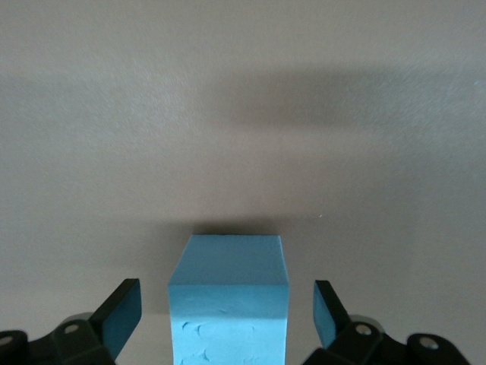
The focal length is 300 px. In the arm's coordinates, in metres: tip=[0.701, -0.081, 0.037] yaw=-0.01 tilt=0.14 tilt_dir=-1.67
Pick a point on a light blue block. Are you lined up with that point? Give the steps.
Light blue block: at (228, 285)
Where the gripper would land: (226, 297)
Offset right in the picture ≈ 0.003 m
Offset up in the picture ≈ 0.018 m
Picture right, in the arm's axes = (cos(yaw), sin(yaw)) = (cos(-0.01), sin(-0.01)) = (1.000, -0.010)
Picture up, in the arm's axes = (-sin(yaw), cos(yaw)) = (0.010, 1.000)
Move = offset right · picture right + offset up · picture up = 0.003 · (1.000, -0.010) + 0.018 · (0.010, 1.000) = (0.003, 0.018) m
Target = tip + move = (0.701, -0.081) + (0.003, 0.018) = (0.704, -0.063) m
Distance to move = √(0.003² + 0.018²) = 0.018 m
Lined up (within 0.02 m)? 0.018 < 0.02, so yes
